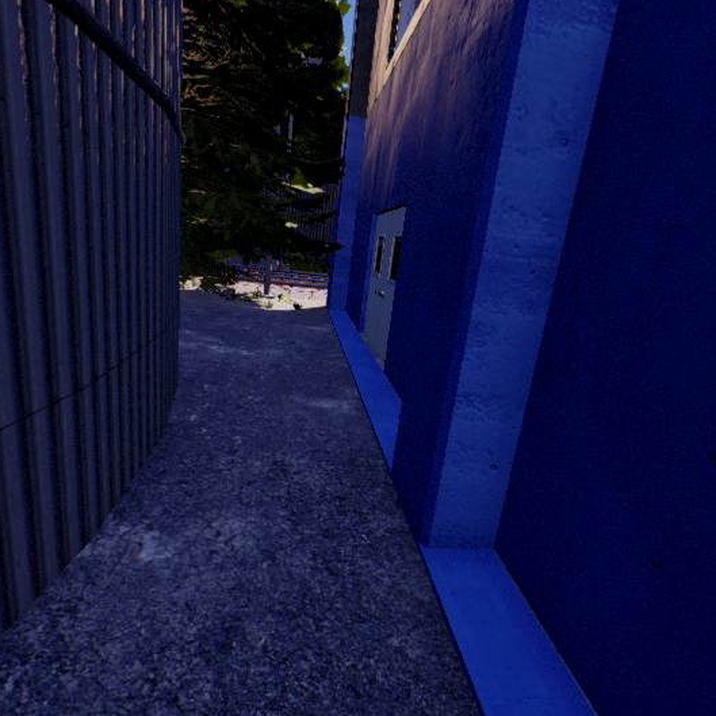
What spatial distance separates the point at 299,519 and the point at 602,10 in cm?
336

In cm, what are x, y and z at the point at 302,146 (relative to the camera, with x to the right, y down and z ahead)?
(-300, -1134, 2324)

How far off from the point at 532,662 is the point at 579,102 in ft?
9.14

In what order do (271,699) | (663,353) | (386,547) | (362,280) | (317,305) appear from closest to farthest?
(663,353) < (271,699) < (386,547) < (362,280) < (317,305)

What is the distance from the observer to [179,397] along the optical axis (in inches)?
193

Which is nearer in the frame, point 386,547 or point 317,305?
point 386,547

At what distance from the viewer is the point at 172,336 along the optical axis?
14.6 feet

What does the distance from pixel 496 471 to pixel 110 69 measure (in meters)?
3.23

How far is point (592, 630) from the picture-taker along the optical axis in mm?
1957

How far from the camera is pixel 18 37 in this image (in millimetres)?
1669

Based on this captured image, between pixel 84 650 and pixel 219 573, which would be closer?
pixel 84 650

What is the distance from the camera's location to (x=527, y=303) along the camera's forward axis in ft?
8.11

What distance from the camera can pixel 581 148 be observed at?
228 cm

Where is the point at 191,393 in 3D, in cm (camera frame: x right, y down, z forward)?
(-197, 41, 507)

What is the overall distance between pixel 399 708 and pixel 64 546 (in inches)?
74.9

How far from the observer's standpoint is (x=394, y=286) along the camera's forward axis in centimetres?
693

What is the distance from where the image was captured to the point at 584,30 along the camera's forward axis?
214 cm

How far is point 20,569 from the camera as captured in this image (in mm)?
2011

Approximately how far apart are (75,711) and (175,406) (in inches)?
126

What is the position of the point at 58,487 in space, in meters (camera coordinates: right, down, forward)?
(-1.56, 0.68, 2.22)

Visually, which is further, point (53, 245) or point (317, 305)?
point (317, 305)

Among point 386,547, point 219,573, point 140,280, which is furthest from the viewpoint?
point 140,280

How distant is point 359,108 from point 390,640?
1188 cm
